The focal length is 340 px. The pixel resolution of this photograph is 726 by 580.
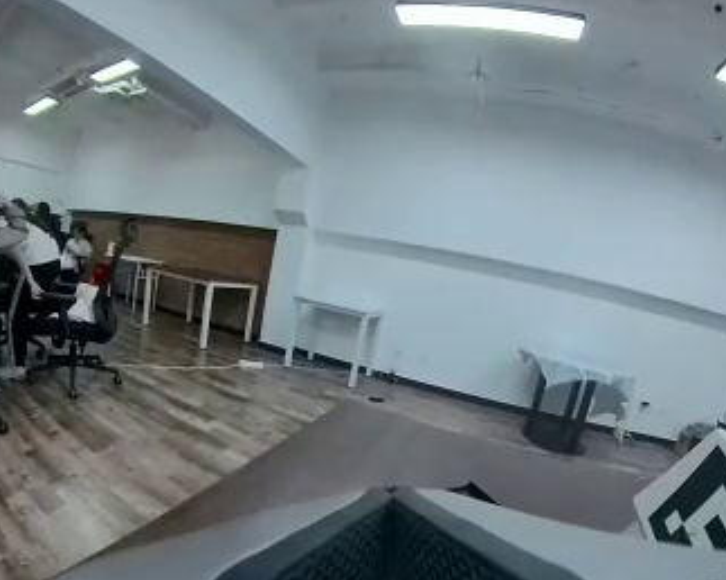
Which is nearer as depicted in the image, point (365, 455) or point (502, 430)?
point (365, 455)

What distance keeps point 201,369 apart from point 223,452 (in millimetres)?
1447

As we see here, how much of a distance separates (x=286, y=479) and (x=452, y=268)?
3448 millimetres

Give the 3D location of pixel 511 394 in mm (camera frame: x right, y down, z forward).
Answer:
(1672, 1173, 3513)

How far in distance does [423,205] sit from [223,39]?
252.0 cm

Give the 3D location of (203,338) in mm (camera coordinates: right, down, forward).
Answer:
(-1857, 541, 3755)

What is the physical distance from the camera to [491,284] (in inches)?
140.97

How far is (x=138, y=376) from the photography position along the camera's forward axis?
2.56 meters

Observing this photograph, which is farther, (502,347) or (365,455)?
(502,347)

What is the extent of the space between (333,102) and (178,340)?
3.49 meters

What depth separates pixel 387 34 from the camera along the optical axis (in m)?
3.09

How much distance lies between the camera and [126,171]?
5.44 metres

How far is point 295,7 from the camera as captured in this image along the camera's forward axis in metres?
2.76

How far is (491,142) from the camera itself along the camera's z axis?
11.406ft

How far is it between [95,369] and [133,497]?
1.71m

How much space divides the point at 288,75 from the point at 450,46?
1.67 meters

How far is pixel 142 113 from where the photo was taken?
17.485 feet

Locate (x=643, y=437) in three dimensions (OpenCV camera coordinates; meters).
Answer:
(3.237, 1.664, 2.978)

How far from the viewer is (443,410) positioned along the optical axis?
329.5 cm

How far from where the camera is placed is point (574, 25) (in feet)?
5.71
